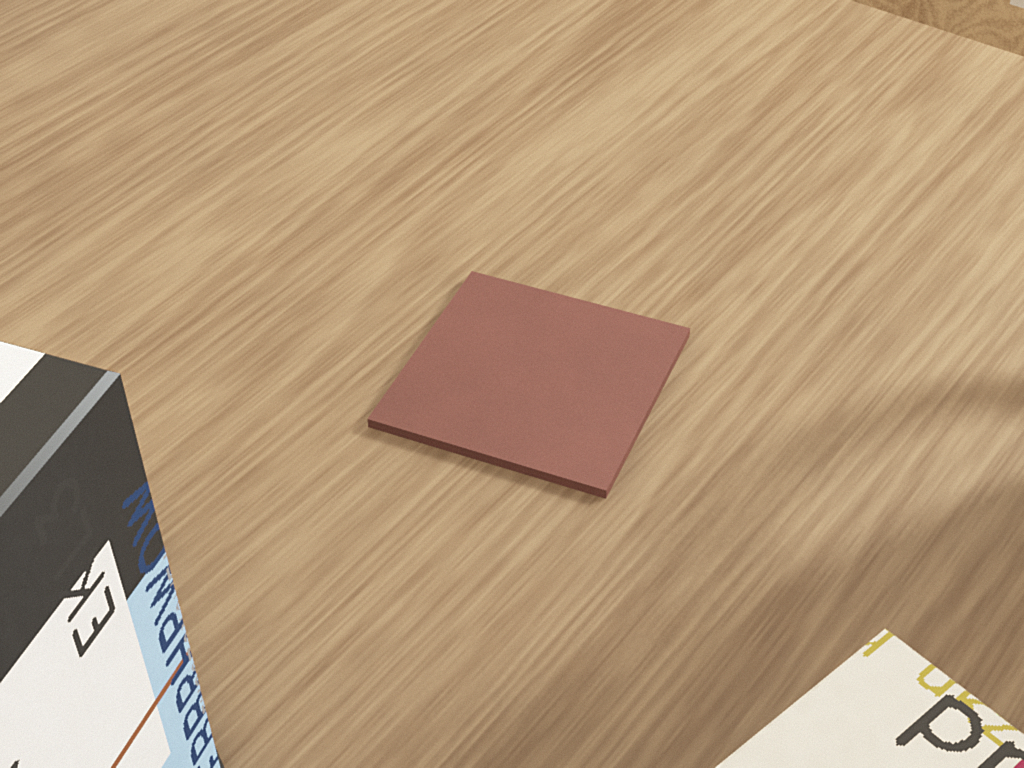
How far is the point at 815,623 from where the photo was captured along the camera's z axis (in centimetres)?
29.5

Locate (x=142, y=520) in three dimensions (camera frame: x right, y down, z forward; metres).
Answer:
(-0.039, 0.015, 0.161)

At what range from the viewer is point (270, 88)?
439 millimetres

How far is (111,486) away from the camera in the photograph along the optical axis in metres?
0.153

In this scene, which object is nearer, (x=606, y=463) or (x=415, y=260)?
(x=606, y=463)

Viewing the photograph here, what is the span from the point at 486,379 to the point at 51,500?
20.4 cm

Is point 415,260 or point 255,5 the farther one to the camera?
point 255,5

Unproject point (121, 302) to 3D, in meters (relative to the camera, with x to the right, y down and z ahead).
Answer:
(-0.095, -0.020, 0.369)

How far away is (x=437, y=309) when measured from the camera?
366 mm

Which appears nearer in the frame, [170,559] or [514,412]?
[170,559]

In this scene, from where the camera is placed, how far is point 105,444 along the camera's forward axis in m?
0.150

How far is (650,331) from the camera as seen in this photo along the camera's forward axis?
35.5 centimetres

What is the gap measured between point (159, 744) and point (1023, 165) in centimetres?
30.8

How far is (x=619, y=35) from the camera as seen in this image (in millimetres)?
459

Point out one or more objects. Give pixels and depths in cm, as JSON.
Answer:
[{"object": "tile", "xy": [533, 382], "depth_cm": 34.3}]

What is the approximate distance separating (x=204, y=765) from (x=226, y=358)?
0.173 meters

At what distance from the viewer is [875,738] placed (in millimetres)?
244

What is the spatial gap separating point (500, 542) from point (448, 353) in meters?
0.057
